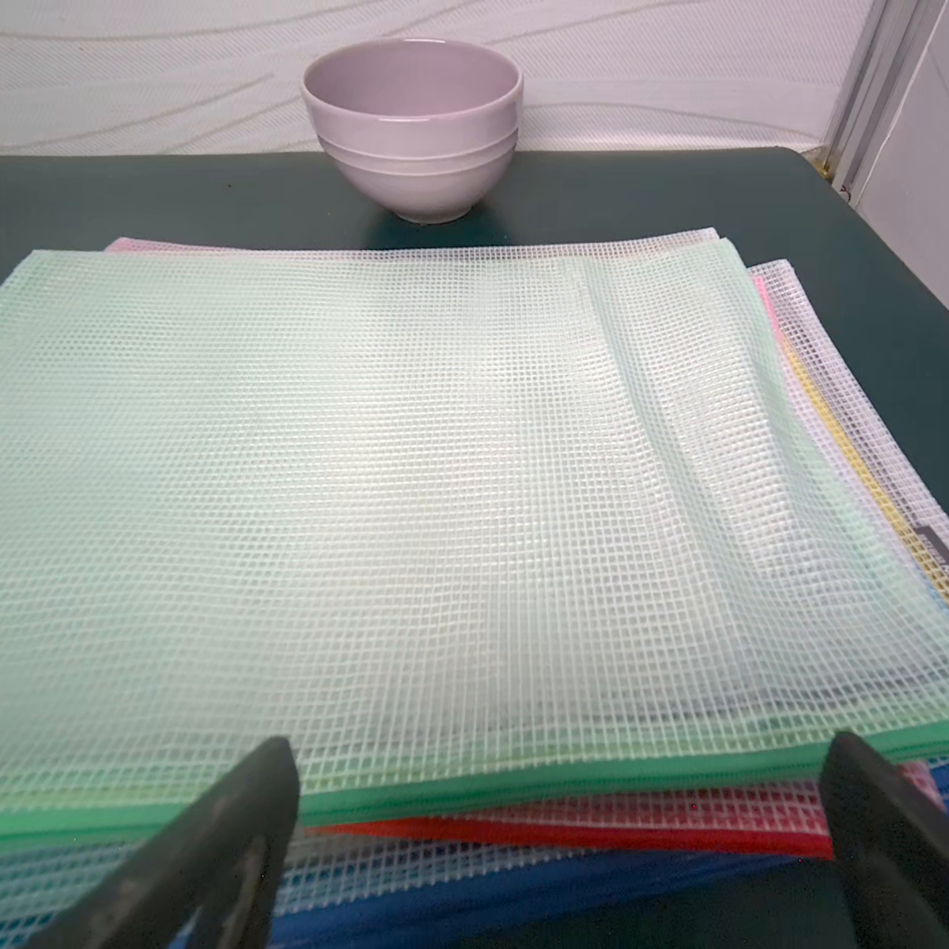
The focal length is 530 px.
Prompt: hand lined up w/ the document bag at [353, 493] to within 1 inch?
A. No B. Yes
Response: A

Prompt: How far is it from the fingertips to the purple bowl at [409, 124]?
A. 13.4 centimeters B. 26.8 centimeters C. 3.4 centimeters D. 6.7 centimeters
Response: B

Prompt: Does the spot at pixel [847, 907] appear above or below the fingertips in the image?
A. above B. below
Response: B

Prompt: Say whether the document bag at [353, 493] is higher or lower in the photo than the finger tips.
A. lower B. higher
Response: B

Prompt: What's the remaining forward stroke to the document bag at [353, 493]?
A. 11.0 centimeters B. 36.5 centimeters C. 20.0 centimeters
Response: A

